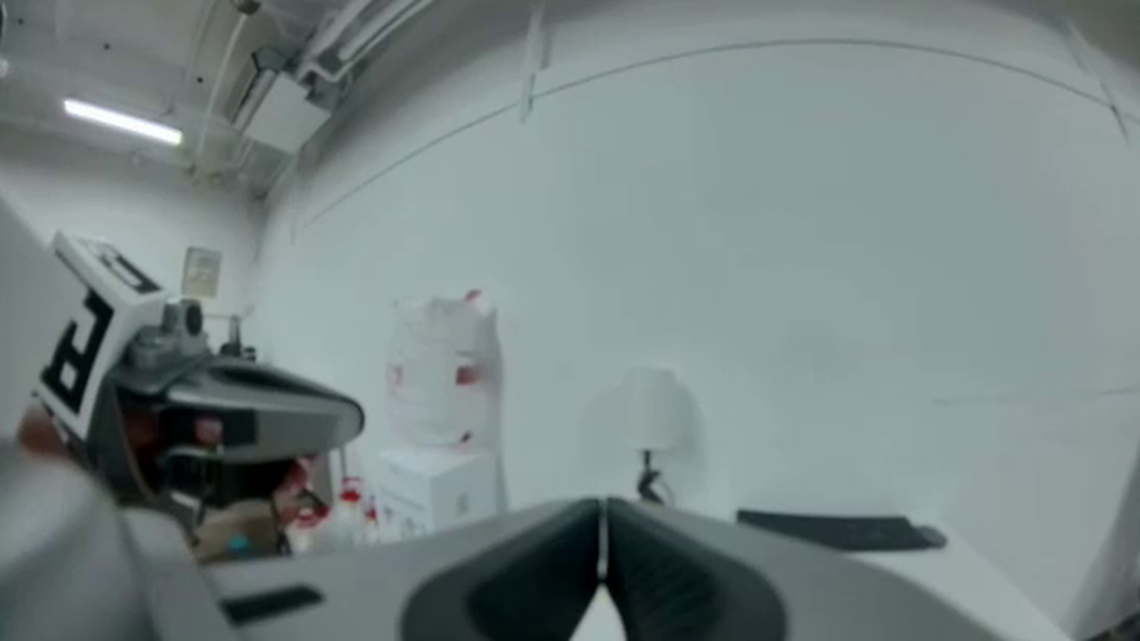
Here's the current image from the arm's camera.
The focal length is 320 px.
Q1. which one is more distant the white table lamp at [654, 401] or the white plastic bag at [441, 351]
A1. white plastic bag

